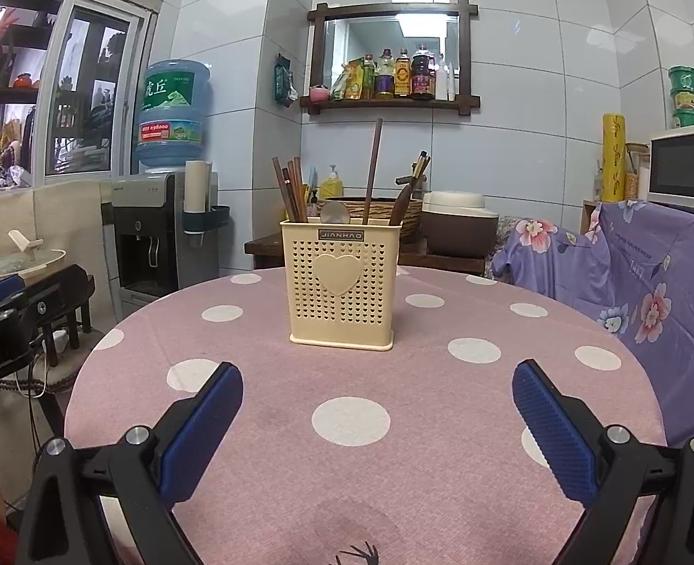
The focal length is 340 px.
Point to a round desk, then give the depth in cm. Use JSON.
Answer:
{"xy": [267, 462], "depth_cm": 23.3}

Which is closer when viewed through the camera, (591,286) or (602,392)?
(602,392)

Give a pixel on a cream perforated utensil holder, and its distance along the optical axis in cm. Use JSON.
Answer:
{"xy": [343, 286], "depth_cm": 40.0}

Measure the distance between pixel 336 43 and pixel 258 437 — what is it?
5.297ft

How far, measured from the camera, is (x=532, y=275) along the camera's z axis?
84.1cm

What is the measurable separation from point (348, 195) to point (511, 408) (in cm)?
129.1

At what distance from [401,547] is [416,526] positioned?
0.020m

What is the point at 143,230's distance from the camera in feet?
3.270

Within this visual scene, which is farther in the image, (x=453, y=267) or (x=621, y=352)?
(x=453, y=267)

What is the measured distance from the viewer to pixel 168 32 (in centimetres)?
103.4

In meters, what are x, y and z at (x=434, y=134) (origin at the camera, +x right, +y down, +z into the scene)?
(0.361, -0.622, 1.290)

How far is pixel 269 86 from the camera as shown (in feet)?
3.670

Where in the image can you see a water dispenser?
(155, 237)

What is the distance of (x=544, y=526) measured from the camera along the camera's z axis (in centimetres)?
15.2

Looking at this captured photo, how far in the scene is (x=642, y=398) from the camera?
253mm

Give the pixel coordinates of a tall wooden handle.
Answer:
(373, 168)

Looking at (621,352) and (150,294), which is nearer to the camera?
(621,352)

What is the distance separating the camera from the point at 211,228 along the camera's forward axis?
41.68 inches

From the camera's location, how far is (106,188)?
0.981 m

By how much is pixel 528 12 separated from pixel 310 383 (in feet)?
5.506

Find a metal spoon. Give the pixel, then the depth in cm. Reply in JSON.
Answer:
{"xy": [334, 213], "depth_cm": 40.6}

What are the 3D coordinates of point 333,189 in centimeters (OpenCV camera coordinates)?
(-6.1, -39.6, 140.7)

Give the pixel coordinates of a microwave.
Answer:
[693, 163]
